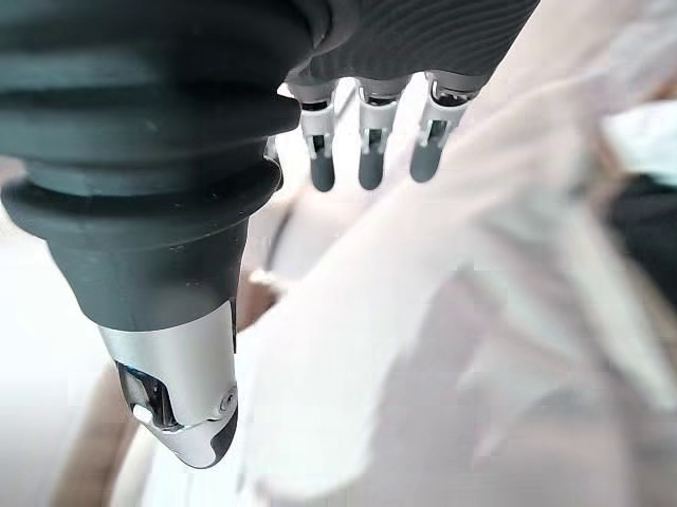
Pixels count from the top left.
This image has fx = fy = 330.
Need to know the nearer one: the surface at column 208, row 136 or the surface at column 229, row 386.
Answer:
The surface at column 208, row 136, it seems.
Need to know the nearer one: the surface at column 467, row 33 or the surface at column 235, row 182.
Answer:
The surface at column 235, row 182, it seems.
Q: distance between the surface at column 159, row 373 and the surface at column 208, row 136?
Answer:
They're about 1.9 inches apart.
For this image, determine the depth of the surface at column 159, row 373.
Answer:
The camera is 2.7 inches from the surface at column 159, row 373.
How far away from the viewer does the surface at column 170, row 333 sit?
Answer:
Somewhere near 2.5 inches.
